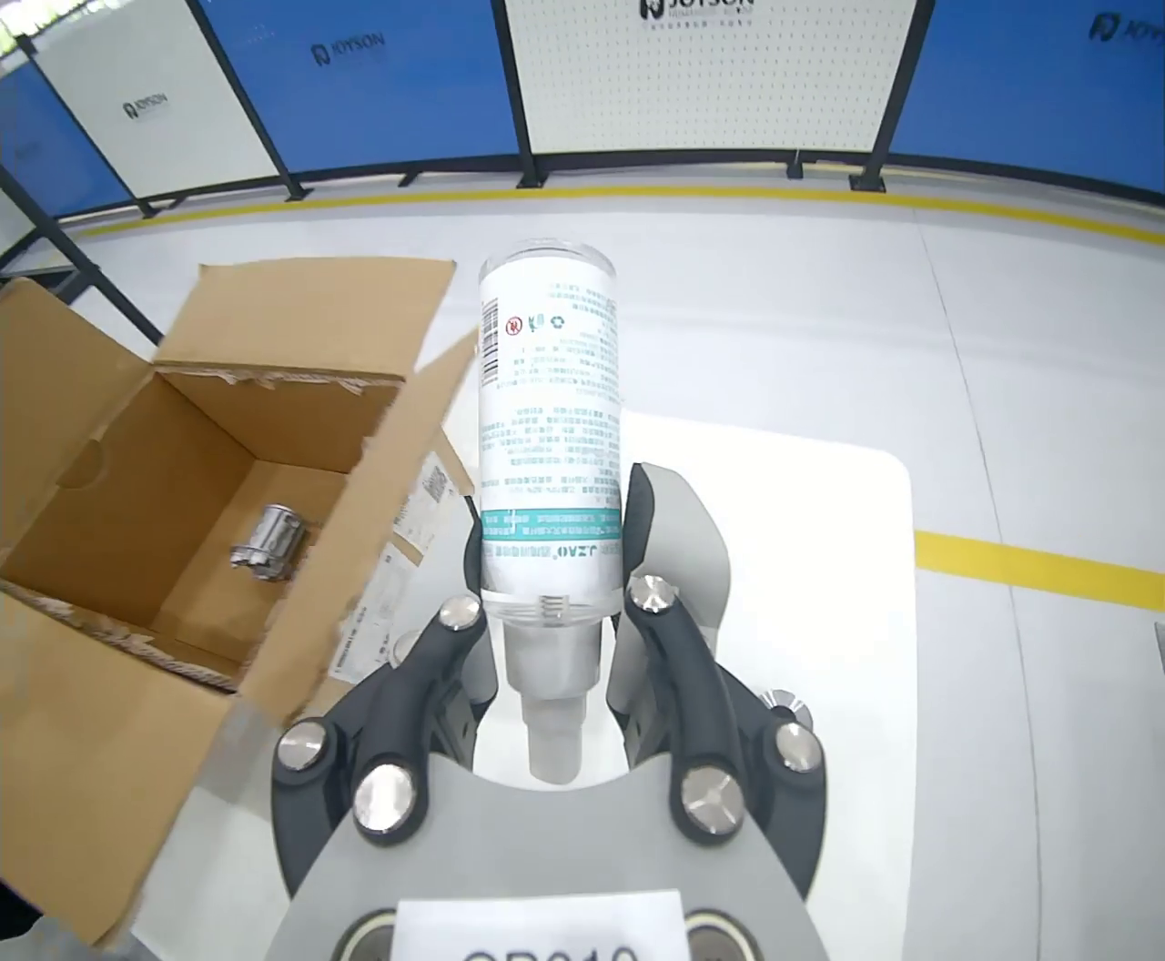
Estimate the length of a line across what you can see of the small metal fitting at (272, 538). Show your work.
Real span ≈ 6.9 cm
Edges: (254, 576), (288, 508)
Span in pixels = √((288 - 254)² + (576 - 508)²) = 76 px
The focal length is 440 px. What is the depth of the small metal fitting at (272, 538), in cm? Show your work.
Depth = focal length · real span / span in pixels = 440 · 6.9 / 76 = 39.9 cm
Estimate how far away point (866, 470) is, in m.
0.412
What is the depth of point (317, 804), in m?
0.061
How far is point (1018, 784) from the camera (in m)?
0.701
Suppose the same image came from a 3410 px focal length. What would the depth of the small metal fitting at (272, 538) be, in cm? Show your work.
Depth = focal length · real span / span in pixels = 3410 · 6.9 / 76 = 309.6 cm
